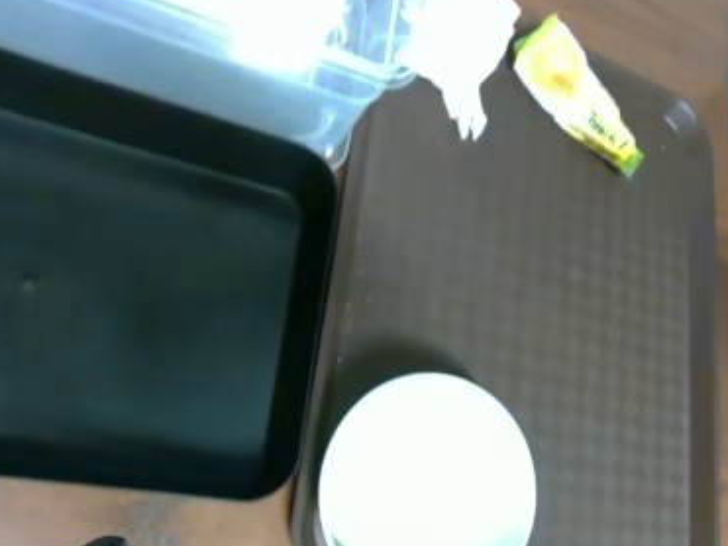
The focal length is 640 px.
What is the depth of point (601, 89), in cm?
47.8
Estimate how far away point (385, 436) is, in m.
0.35
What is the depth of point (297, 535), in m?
0.33
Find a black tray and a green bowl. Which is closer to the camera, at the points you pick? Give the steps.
Black tray: pixel (38, 283), depth ~ 30.5 cm
Green bowl: pixel (430, 493), depth ~ 35.7 cm
Depths: 30.5 < 35.7
Closer to the camera: black tray
